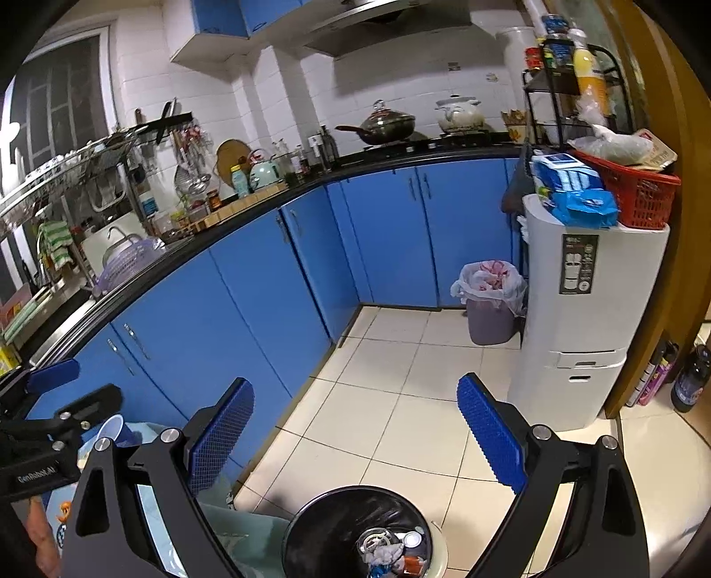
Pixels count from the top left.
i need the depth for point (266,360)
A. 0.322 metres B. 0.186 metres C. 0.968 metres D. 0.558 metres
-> C
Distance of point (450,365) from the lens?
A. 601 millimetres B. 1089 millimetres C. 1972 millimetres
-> B
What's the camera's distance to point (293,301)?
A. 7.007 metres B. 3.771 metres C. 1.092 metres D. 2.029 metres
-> C
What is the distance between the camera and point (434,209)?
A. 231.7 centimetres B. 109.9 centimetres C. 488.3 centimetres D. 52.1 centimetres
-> B
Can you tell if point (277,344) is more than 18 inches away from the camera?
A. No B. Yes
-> B
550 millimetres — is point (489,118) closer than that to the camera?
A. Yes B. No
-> B
